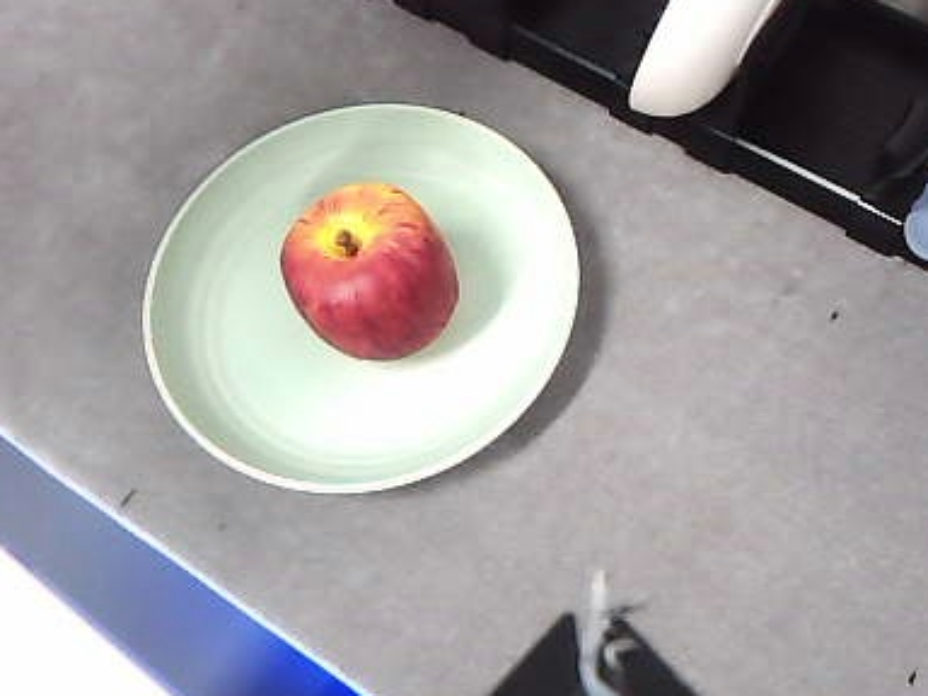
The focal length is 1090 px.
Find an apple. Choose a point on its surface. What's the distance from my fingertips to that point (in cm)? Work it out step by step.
Where the fingertips would meet: at (593, 641), depth ~ 13.4 cm
Apple: at (368, 269), depth ~ 44.7 cm
Ahead = object depth - fingertip depth = 44.7 - 13.4 = 31.3 cm
Right of the fingertips ~ -9.3 cm
Down from the fingertips ~ -9.3 cm
Straight-line distance = sqrt(ahead**2 + right**2 + down**2) = sqrt(31.3**2 + (-9.3)**2 + (-9.3)**2) = 34.0 cm
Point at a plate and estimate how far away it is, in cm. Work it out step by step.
Position in the image: (491, 315)
Opposite edges: (143, 299), (578, 299)
Apparent size = 578 - 143 = 435 px
True size ~ 19.9 cm
Depth = focal length * true size / apparent size = 1090 * 19.9 / 435 = 49.9 cm
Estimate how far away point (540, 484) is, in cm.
48.1
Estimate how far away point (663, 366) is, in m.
0.498
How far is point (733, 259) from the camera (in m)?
0.515
